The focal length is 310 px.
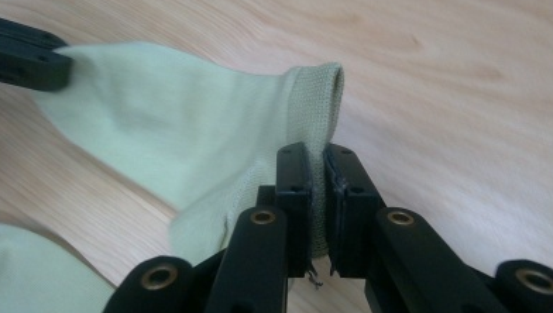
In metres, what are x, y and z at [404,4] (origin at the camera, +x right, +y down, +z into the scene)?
(0.085, -0.101, 0.201)

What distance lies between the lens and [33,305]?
158mm

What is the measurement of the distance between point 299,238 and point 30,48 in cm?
15.0

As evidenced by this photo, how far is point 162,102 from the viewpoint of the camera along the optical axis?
17.3 centimetres

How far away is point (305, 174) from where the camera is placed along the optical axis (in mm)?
81

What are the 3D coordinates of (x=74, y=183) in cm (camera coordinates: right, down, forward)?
(-12.0, 1.6, 18.3)

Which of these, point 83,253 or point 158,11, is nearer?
point 83,253

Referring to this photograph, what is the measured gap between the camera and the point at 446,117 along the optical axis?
6.66 inches

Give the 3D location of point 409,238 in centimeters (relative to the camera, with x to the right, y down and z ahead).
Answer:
(2.7, 1.7, 6.2)

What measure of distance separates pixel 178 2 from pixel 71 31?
0.083 metres

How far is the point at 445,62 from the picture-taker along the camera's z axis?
0.182 metres

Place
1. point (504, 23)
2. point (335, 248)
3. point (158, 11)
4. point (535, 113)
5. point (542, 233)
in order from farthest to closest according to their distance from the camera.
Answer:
1. point (158, 11)
2. point (504, 23)
3. point (535, 113)
4. point (542, 233)
5. point (335, 248)

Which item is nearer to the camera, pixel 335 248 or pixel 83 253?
pixel 335 248

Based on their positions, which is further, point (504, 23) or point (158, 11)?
point (158, 11)

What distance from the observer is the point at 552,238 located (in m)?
0.141

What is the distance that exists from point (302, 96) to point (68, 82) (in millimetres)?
133

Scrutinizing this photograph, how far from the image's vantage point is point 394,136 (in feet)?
0.555

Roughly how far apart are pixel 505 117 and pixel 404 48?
7.0cm

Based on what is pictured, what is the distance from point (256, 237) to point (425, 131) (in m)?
0.139

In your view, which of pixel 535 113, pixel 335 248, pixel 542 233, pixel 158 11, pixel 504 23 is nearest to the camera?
pixel 335 248

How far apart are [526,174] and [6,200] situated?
291 mm

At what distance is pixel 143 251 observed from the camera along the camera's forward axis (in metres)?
0.163

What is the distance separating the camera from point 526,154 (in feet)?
0.514
